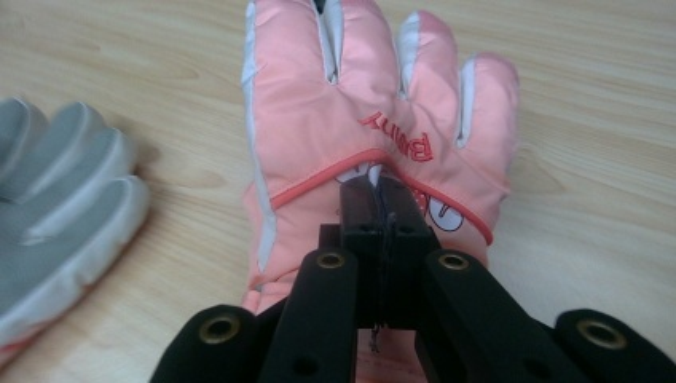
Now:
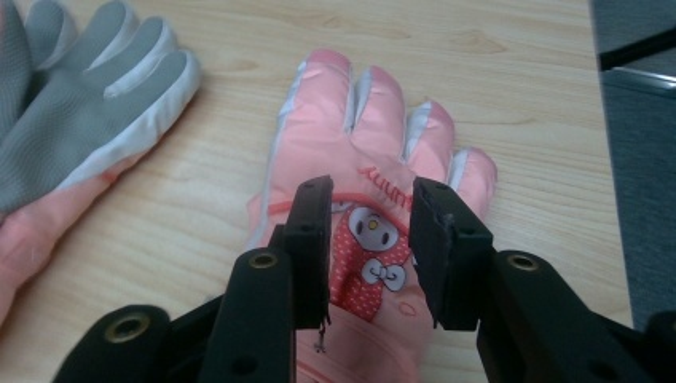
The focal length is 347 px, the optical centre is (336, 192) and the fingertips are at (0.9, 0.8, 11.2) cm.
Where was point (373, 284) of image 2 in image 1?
out of view
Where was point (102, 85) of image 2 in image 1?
[27, 227]
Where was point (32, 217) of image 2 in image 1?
out of view
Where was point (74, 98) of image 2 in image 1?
out of view
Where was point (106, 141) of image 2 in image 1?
[8, 307]
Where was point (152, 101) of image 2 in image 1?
[71, 255]
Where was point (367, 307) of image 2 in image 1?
out of view
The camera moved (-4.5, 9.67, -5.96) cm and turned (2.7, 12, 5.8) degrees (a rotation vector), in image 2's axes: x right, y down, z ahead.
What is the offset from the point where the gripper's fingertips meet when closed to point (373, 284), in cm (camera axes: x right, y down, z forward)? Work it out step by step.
Same point in image 1: out of view, so can't triangulate
Estimated depth ~ 13.1 cm
Right of the camera = (x - centre x) * depth / focal length = (373 - 336) * 13.1 / 347 = 1.4 cm
Down from the camera = (y - centre y) * depth / focal length = (284 - 192) * 13.1 / 347 = 3.5 cm
Offset = (right, down, depth) - fingertips = (1.4, 3.5, 13.1) - (0.9, 0.8, 11.2) = (0.5, 2.7, 1.9) cm
If I closed now, would that point be between the fingertips? no
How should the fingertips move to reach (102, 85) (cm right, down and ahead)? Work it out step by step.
Same point in image 1: (27, 227)
Lens distortion: small
Without the rotation = (27, 227) rotated by (-2.7, -12, -5.8) degrees = (-132, 299)
Shift in x = -132 - 102 = -234 px
Pixels from centre = -132 - 336 = -468 px
Depth = (focal length * move right - pixels from centre * move ahead) / shift = (347 * (-4.5) - (-468) * (-5.96)) / (-234) = (-1561.5 - 2789.28) / (-234) = -4350.78 / (-234) = 18.6 cm
Right of the camera ~ -12.7 cm
Down from the camera ~ -5.8 cm
Offset = (right, down, depth) - fingertips = (-12.7, -5.8, 18.6) - (0.9, 0.8, 11.2) = (-13.6, -6.6, 7.4) cm
If I closed now, would that point be between the fingertips? no
